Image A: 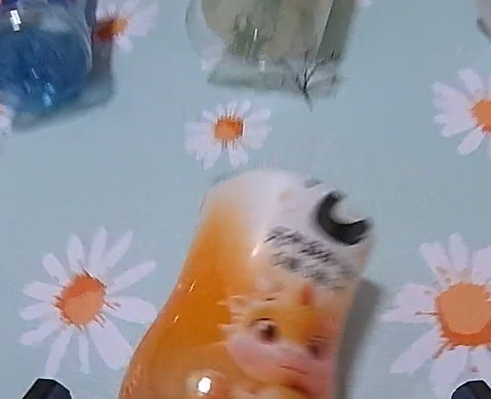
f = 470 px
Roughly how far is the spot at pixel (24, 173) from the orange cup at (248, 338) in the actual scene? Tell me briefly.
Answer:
Roughly 17.0 centimetres in a straight line.
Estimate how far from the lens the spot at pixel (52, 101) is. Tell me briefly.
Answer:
I'd say 24.3 centimetres.
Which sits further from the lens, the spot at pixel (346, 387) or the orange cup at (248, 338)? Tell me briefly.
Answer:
My answer is the spot at pixel (346, 387).
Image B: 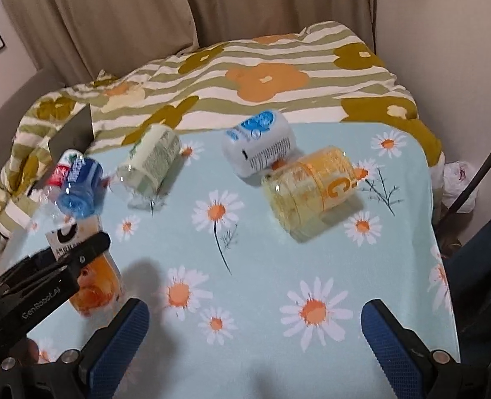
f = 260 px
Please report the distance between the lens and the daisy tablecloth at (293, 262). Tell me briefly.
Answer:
23.5 centimetres or so.
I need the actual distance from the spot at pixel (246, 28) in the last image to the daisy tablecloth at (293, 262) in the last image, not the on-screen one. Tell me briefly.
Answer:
I'd say 145.9 centimetres.
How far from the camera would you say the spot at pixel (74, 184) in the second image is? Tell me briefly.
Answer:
Approximately 32.1 centimetres.
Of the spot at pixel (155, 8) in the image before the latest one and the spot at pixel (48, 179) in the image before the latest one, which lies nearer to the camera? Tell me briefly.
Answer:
That would be the spot at pixel (48, 179) in the image before the latest one.
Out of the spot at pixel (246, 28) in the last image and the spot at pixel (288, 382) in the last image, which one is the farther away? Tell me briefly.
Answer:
The spot at pixel (246, 28) in the last image is further away.
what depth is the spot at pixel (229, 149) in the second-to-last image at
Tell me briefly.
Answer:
Approximately 21.4 centimetres.
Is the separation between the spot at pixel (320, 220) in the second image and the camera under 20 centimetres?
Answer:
no
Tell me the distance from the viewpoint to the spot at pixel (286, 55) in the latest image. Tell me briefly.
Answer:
The spot at pixel (286, 55) in the latest image sits about 94.8 centimetres away.
